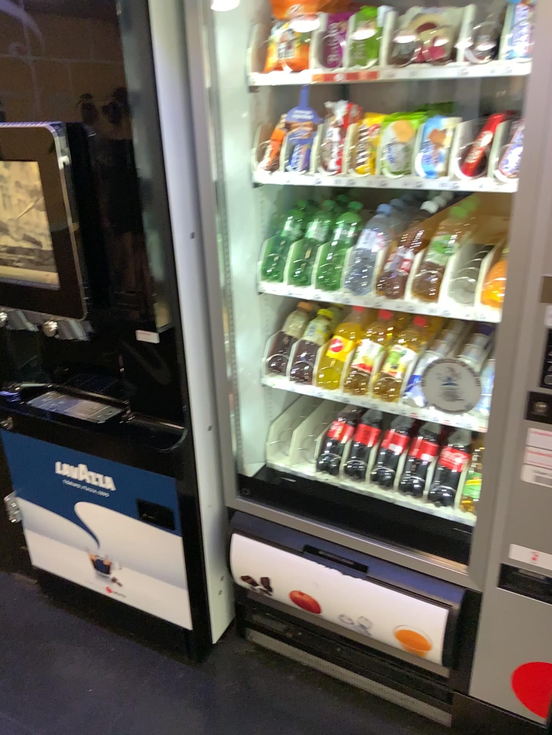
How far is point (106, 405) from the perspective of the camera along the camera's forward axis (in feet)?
5.59

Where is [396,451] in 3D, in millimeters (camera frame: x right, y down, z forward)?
(341, 255, 1708)

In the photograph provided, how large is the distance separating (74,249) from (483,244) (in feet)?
3.47

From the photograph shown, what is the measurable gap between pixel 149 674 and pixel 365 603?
2.45 ft

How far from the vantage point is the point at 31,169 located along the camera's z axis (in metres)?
1.35

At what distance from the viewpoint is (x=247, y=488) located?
166cm

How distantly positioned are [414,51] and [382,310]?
0.61 metres

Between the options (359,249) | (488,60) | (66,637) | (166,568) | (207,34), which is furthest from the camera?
(66,637)

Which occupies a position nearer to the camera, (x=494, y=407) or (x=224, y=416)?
(x=494, y=407)

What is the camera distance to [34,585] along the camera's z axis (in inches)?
84.1

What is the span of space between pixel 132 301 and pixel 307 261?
45 cm

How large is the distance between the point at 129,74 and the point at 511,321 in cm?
92

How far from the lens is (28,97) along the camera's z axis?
1.33 m

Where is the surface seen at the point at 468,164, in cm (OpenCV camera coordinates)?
(40, -40, 125)

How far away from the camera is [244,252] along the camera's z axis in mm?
1545

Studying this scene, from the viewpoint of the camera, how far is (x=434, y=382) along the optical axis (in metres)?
1.38

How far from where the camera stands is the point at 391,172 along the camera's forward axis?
1315 millimetres

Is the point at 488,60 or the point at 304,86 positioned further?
the point at 304,86

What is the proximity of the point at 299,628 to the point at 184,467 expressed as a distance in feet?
2.10

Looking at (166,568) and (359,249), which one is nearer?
(359,249)

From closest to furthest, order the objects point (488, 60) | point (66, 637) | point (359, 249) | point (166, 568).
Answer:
point (488, 60)
point (359, 249)
point (166, 568)
point (66, 637)

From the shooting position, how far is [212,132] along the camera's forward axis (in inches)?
52.5

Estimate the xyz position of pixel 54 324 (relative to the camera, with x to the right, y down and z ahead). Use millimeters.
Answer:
(-537, -86, 1492)
